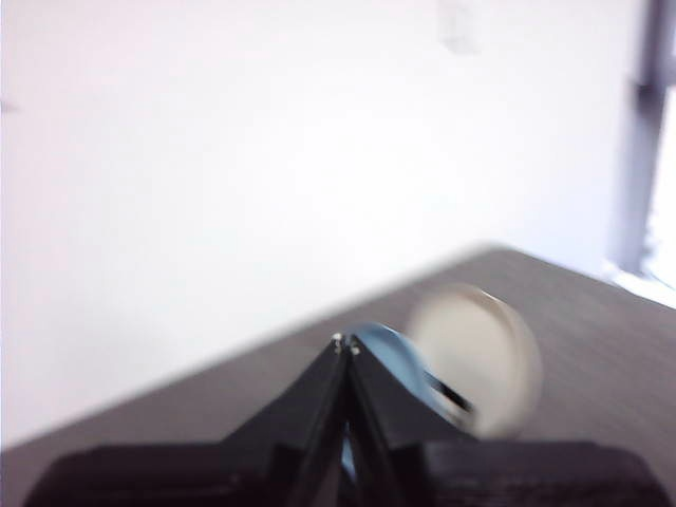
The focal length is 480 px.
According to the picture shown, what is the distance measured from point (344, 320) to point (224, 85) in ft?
1.69

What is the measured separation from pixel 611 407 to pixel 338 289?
1.730 ft

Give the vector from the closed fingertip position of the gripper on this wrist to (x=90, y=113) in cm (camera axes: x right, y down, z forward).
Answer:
(-35.6, -22.4, 54.1)

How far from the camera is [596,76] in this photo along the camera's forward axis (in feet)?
4.16

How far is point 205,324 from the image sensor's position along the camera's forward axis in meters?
0.86

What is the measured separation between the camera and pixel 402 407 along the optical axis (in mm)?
90

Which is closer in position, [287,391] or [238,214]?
[287,391]

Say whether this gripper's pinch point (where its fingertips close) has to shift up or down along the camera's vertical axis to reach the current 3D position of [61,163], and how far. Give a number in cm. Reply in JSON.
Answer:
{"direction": "up", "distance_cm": 15.4}

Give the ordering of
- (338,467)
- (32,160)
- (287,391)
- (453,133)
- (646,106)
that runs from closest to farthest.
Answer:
(287,391)
(338,467)
(32,160)
(453,133)
(646,106)

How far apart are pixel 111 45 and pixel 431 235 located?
0.73 m

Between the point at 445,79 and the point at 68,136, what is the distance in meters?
0.71

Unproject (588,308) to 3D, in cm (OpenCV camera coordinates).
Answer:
(49.8, 11.2, 98.8)

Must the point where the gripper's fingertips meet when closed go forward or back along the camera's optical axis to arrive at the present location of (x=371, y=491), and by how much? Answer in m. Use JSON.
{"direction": "back", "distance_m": 0.041}

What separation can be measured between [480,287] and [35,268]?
84.9 cm

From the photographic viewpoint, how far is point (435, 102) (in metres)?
1.00

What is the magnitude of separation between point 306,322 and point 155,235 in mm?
358

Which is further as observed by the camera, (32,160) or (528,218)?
(528,218)

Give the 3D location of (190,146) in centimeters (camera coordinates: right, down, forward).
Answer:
(-24.5, -17.1, 76.1)

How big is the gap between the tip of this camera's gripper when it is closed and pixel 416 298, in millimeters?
948

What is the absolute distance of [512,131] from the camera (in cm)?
115.5

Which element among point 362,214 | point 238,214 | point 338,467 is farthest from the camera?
point 362,214

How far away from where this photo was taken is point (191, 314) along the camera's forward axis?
0.84 metres

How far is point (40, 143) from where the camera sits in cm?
65.1

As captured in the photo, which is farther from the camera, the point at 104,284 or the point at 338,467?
the point at 104,284

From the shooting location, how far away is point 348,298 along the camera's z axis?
103.3 cm

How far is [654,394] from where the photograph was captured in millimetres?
750

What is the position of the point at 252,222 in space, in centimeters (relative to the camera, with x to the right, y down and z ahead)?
(-16.5, -5.7, 85.5)
